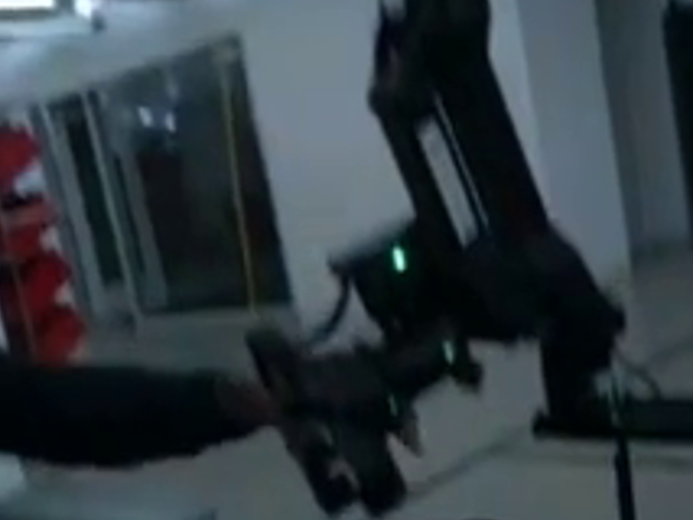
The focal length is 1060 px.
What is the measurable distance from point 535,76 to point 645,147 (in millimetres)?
697

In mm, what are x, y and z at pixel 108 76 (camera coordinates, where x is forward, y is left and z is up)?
(5370, 1166, 887)

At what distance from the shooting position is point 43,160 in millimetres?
5285

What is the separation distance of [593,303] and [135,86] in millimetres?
4763

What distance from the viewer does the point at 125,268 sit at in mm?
5394

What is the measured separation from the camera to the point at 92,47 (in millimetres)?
5357

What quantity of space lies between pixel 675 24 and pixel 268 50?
6.853 ft

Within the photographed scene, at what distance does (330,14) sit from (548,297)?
15.713 ft

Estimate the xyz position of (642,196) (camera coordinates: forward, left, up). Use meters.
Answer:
(5.665, -1.567, 0.324)

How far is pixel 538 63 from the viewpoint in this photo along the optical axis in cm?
558.7

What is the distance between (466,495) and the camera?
116.99 inches

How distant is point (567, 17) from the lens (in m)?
5.596

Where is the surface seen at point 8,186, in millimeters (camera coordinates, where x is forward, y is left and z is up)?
(4923, 1541, 321)

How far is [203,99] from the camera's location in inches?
213.26

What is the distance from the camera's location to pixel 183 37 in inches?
212.82

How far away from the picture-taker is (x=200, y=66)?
541.3cm
